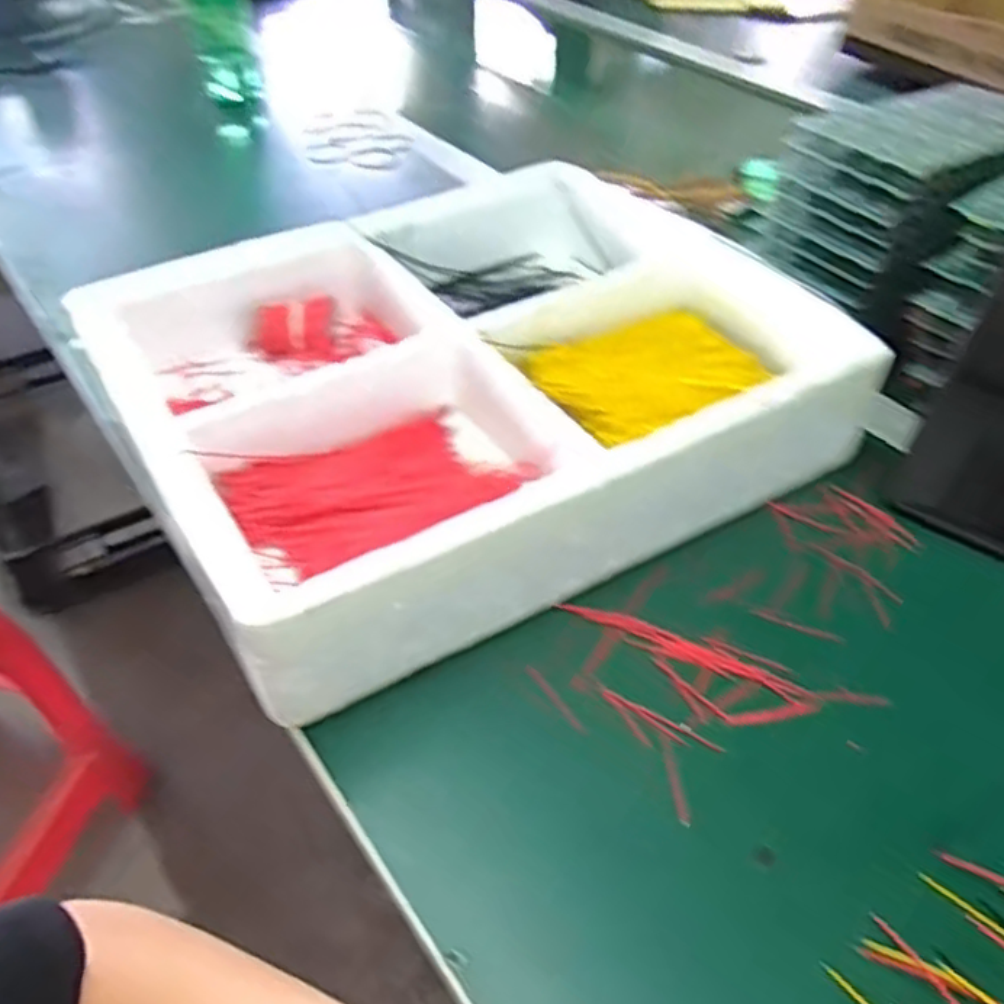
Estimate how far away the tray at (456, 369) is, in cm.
52.8
